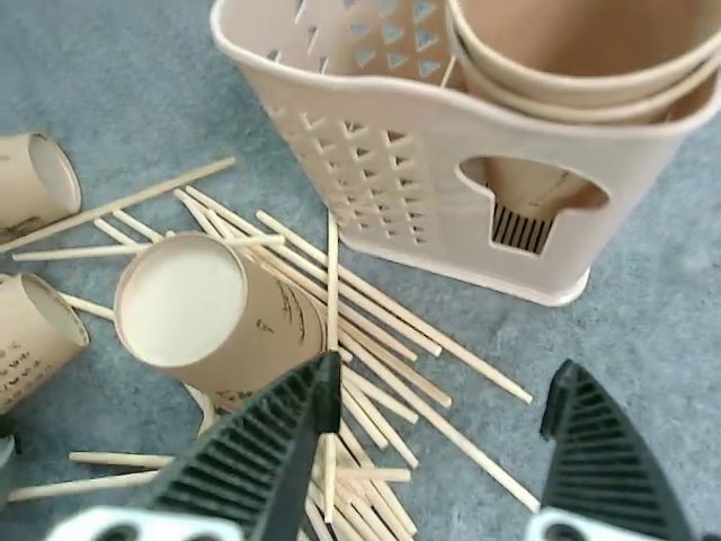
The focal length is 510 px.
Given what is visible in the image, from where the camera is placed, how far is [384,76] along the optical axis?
248 millimetres

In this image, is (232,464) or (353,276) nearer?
(232,464)

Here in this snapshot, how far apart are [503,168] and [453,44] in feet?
0.174

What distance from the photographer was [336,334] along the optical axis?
0.277m

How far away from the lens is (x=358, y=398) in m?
0.264

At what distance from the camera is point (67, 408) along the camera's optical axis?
0.293 meters

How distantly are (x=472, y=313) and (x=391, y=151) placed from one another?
0.125 meters

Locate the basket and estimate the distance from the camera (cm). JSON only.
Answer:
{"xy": [373, 147], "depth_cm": 17.8}

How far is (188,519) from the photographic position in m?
0.076

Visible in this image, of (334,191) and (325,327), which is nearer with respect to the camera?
(334,191)

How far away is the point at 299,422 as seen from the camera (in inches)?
3.98

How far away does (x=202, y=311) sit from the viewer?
7.26 inches

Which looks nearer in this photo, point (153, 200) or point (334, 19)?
point (334, 19)

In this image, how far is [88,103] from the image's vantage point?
1.224 ft

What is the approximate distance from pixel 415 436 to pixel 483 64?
7.37 inches

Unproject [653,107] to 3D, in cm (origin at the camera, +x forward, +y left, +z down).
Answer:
(12.2, -6.7, -3.9)

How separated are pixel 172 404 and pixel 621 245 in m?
0.258

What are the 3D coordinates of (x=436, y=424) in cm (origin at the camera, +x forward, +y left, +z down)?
(25.5, -3.1, 7.7)
